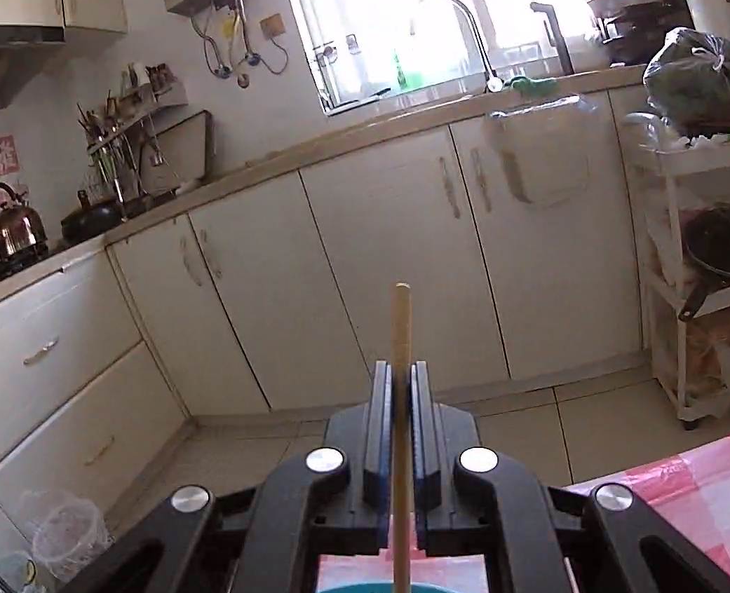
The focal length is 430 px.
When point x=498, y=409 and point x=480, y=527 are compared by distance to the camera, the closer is point x=480, y=527.
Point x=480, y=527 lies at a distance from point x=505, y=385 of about 43.7 inches.
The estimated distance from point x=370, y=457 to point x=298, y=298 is 42.0 inches.
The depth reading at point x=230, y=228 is 43.4 inches.
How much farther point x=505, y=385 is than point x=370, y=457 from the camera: 40.0 inches.
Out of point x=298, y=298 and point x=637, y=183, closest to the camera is point x=637, y=183.
